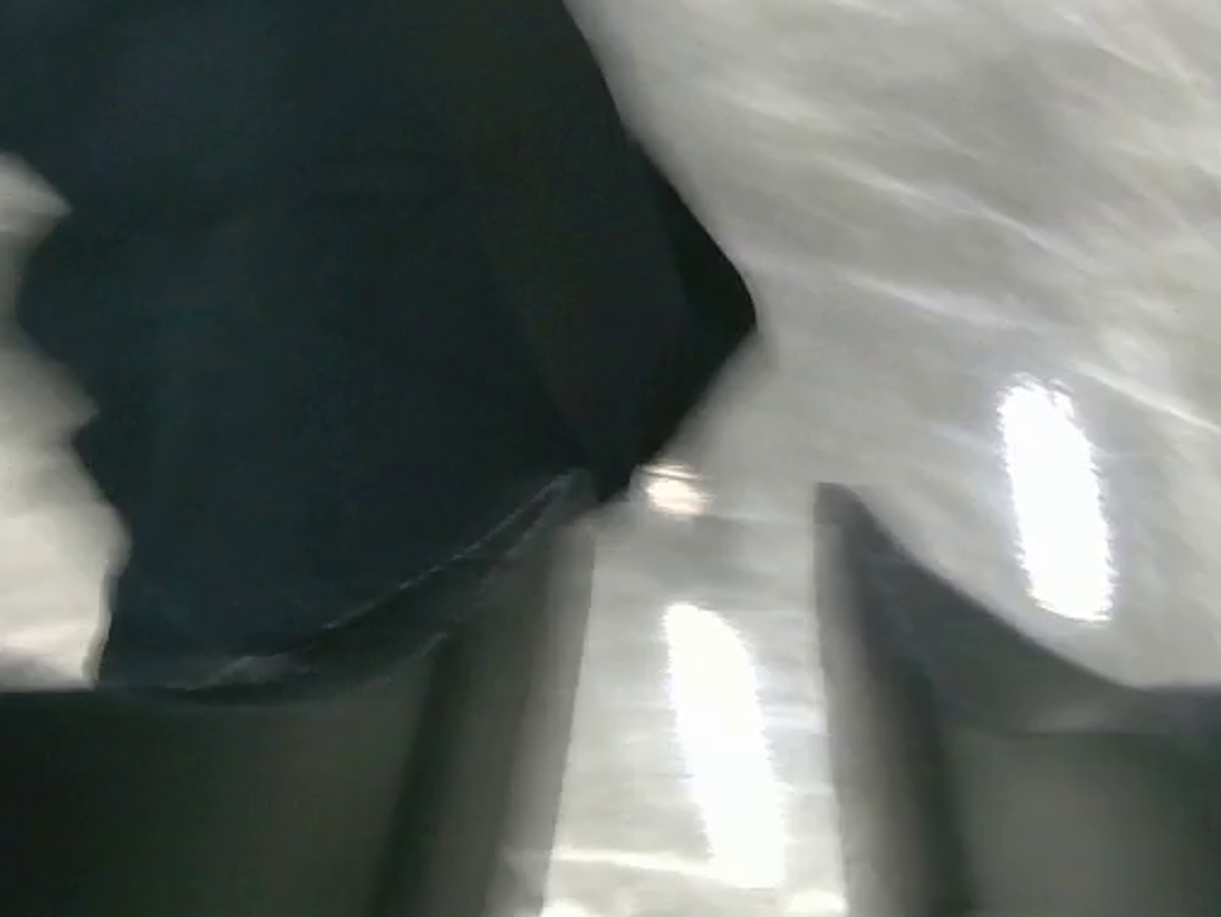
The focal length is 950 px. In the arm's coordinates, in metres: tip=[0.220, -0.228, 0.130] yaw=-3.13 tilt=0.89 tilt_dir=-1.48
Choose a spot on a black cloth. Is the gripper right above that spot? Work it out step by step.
Black cloth: at (336, 218)
Where the gripper would land: (765, 459)
Error right in the picture ≈ -0.122 m
Error up in the picture ≈ 0.066 m
Picture right, in the arm's axes = (cos(yaw), sin(yaw)) = (cos(-3.13), sin(-3.13)) = (-1.000, -0.012)
Picture up, in the arm's axes = (-sin(yaw), cos(yaw)) = (0.012, -1.000)
Move = error right × picture right + error up × picture up = -0.122 × (-1.000, -0.012) + 0.066 × (0.012, -1.000) = (0.123, -0.065) m
Target = tip + move = (0.220, -0.228) + (0.123, -0.065) = (0.343, -0.293) m
Length of the move = √(0.123² + (-0.065)²) = 0.139 m
Lined up (within 0.02 m)? 0.139 ≥ 0.02, so no
